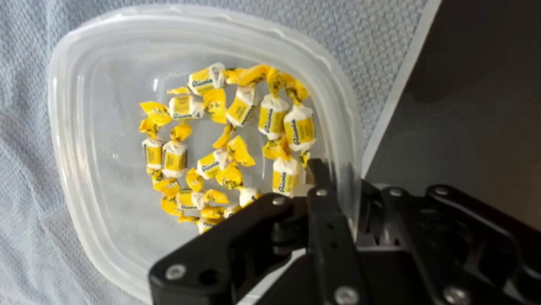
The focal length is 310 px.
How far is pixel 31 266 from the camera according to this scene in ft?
1.156

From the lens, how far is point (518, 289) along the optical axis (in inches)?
3.53

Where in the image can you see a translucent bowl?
(68, 140)

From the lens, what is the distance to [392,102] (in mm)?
209

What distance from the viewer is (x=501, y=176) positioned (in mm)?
218

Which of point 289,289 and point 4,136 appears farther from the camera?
point 4,136

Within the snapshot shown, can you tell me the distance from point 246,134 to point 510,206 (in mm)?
197

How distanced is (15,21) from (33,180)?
5.58 inches

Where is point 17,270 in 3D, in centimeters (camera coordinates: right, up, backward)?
(-29.7, -13.7, -36.2)

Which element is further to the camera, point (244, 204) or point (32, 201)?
point (32, 201)

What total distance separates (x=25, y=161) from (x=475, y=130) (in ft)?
1.219

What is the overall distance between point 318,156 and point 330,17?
0.283 ft

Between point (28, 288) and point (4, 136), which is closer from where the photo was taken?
point (4, 136)

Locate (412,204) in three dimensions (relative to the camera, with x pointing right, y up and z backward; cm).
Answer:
(5.4, -1.9, -11.8)

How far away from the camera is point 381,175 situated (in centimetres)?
23.4

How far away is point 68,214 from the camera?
305 millimetres

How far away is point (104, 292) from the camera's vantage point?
35.1cm

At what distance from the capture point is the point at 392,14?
18.6cm
